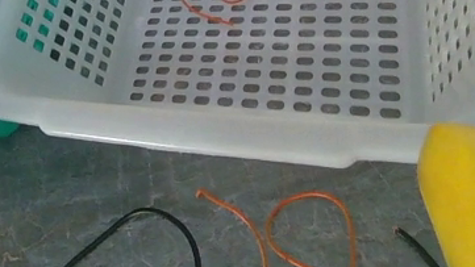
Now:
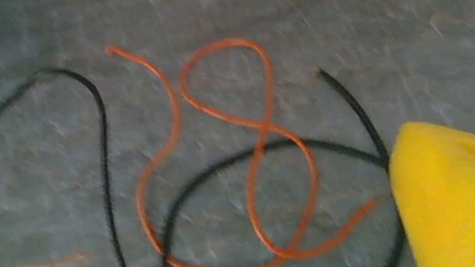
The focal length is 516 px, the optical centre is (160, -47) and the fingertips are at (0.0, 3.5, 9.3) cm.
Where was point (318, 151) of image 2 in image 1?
out of view
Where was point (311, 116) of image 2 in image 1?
out of view
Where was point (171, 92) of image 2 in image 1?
[259, 240]
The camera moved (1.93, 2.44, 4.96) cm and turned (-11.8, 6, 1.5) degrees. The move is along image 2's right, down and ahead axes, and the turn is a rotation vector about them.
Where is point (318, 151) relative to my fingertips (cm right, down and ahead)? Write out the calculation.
Same point in image 1: out of view, so can't triangulate
Estimated depth ≈ 22.4 cm
Right of the camera = (x - centre x) × depth / focal length = (318 - 160) × 22.4 / 516 = 6.9 cm
Down from the camera = (y - centre y) × depth / focal length = (151 - (-47)) × 22.4 / 516 = 8.6 cm
From the fingertips = (right, down, depth) - fingertips = (6.9, 8.6, 22.4) - (0.0, 3.5, 9.3) = (6.9, 5.1, 13.1) cm
Would the fingertips close on that exact spot? no
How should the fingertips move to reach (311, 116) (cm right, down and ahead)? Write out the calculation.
Same point in image 1: out of view, so can't triangulate
Estimated depth ≈ 23.1 cm
Right of the camera = (x - centre x) × depth / focal length = (311 - 160) × 23.1 / 516 = 6.8 cm
Down from the camera = (y - centre y) × depth / focal length = (116 - (-47)) × 23.1 / 516 = 7.3 cm
From the fingertips = (right, down, depth) - fingertips = (6.8, 7.3, 23.1) - (0.0, 3.5, 9.3) = (6.8, 3.8, 13.8) cm
Would the fingertips close on that exact spot? no
